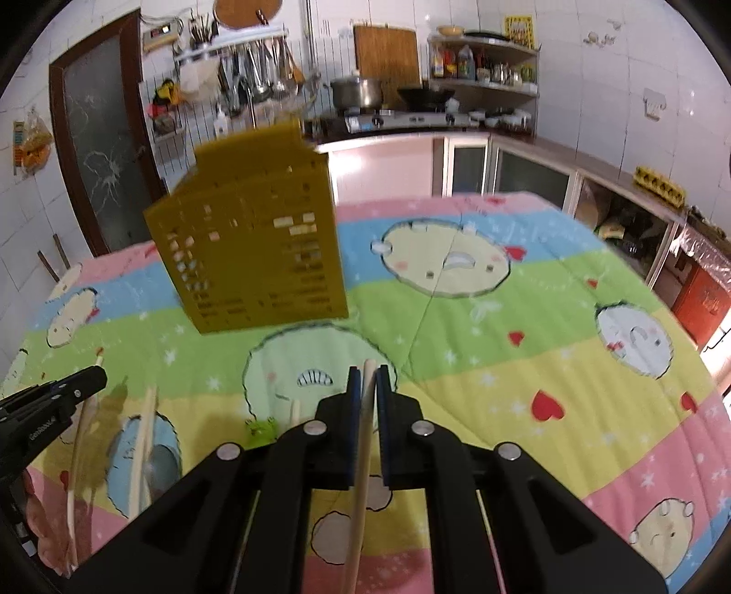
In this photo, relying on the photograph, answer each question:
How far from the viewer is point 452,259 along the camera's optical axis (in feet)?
0.958

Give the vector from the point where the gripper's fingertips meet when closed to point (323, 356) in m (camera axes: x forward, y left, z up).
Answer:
(0.085, 0.035, -0.007)

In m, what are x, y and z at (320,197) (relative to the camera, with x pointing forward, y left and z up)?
(0.182, 0.032, 0.070)

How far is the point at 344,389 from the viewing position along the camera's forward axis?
19.1 centimetres

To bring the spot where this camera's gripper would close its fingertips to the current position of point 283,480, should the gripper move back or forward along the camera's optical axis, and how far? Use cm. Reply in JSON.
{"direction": "back", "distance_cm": 7.8}

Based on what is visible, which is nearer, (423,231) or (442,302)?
(442,302)

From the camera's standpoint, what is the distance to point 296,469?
55 mm

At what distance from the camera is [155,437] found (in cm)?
15.6

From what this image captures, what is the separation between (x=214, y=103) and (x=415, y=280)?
151.6cm

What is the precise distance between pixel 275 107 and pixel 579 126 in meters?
1.807

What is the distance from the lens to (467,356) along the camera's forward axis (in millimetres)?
200

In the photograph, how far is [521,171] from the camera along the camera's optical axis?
1.186m

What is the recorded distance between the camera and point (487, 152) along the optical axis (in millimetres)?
1304

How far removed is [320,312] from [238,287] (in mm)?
74

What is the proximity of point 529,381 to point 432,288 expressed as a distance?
125 millimetres

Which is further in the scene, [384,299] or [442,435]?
[384,299]

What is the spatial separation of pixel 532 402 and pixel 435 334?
9.5 cm

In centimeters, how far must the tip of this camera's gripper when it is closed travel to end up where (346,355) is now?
8.7

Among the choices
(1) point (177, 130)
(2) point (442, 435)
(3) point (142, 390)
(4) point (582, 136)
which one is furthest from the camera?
(4) point (582, 136)

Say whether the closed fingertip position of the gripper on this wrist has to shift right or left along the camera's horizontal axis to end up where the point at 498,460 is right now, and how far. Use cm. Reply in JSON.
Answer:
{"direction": "right", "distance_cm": 3.2}

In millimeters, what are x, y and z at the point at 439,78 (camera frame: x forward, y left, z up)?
(1399, -486, 1470)

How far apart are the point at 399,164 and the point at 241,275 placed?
1.207 meters

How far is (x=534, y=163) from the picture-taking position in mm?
1089

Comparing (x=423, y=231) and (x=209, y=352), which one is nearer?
(x=209, y=352)

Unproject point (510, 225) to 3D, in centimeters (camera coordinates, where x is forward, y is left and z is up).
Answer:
(33.9, -19.5, 10.1)

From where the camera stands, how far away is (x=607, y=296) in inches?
8.51

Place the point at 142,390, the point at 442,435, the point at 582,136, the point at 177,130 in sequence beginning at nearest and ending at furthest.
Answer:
the point at 442,435
the point at 142,390
the point at 177,130
the point at 582,136
